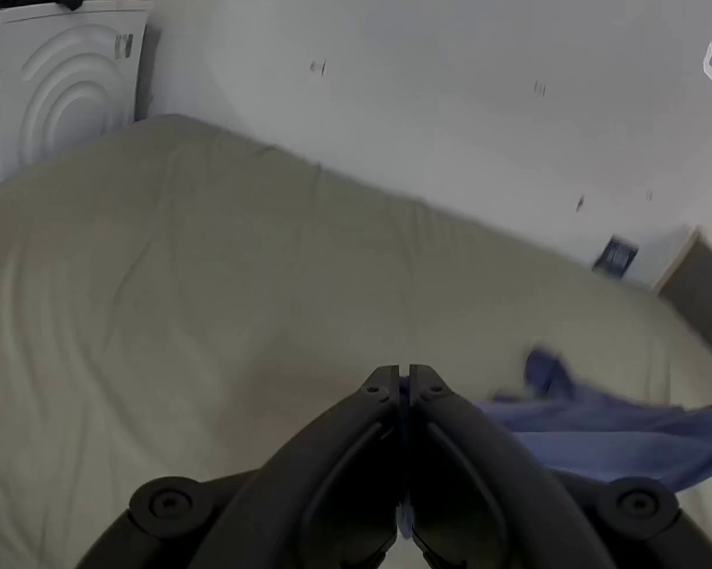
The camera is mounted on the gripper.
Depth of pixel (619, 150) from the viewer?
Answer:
Depth: 80.0 centimeters.
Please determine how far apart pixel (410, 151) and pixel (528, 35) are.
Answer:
51.6 centimeters or so.
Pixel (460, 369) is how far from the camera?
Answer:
Around 48.9 centimeters.
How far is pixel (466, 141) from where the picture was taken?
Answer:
Roughly 89.9 centimeters.
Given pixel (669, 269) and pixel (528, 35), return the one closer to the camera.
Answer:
Should be pixel (528, 35).
